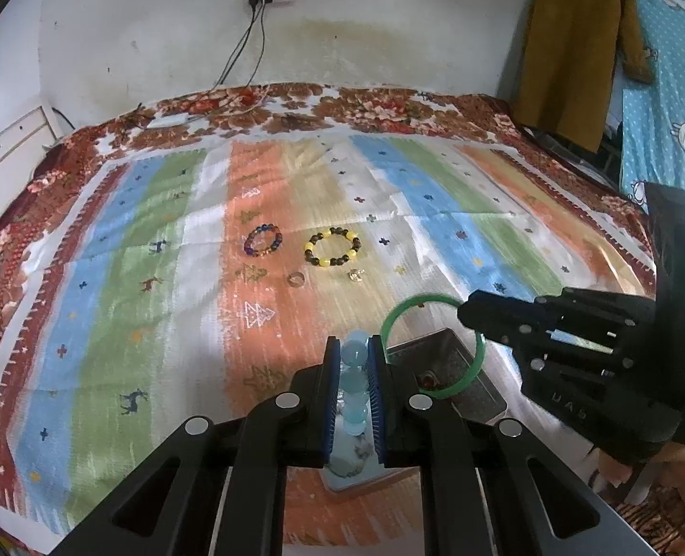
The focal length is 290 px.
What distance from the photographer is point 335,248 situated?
16.12 inches

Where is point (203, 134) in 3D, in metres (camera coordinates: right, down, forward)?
(-0.403, -0.408, 0.705)

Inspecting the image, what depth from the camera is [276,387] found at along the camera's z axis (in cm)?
25.7

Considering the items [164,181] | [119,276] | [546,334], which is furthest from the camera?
[164,181]

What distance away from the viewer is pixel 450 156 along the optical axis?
0.73m

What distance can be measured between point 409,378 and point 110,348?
13.00 inches

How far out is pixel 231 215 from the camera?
446 millimetres

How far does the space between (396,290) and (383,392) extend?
288mm

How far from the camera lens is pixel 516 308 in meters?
0.15

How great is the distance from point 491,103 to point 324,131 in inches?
32.03

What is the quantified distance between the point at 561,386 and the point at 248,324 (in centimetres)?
28.6

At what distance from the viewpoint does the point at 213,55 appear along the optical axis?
2.437 ft

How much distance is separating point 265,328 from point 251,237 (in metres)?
0.16

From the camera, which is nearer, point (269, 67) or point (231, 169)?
point (231, 169)

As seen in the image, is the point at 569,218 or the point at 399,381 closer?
the point at 399,381

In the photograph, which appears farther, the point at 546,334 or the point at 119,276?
the point at 119,276

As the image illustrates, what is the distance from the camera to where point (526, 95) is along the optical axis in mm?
882

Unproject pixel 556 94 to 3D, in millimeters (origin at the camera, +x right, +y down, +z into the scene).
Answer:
(881, -763, 794)

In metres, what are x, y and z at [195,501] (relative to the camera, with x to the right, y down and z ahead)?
(-0.030, 0.045, 0.041)

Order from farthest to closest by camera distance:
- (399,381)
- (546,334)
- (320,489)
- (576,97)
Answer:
(576,97) → (320,489) → (546,334) → (399,381)

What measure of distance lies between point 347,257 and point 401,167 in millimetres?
341

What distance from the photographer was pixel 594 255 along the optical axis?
0.46m

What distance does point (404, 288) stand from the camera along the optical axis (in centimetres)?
36.6
